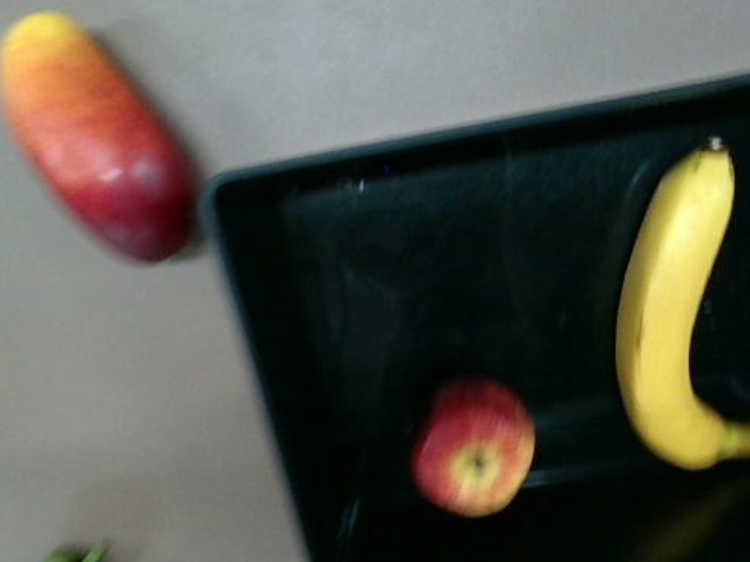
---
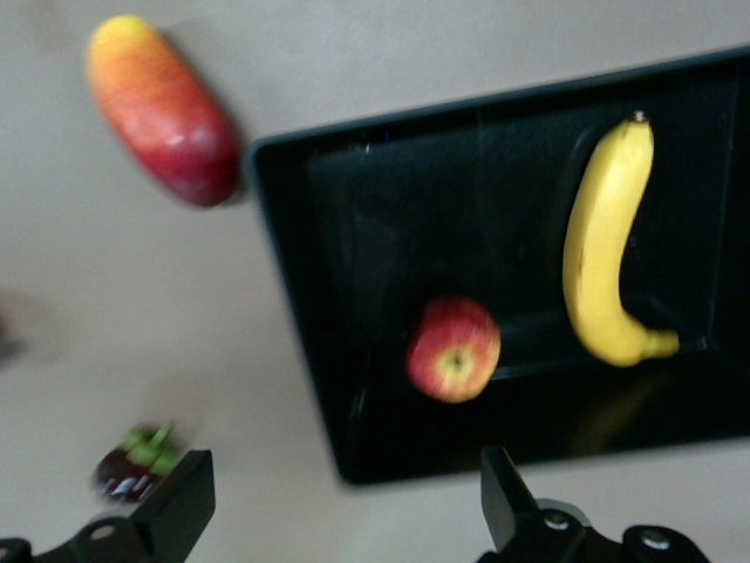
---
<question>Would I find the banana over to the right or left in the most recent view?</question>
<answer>right</answer>
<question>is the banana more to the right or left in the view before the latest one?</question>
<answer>right</answer>
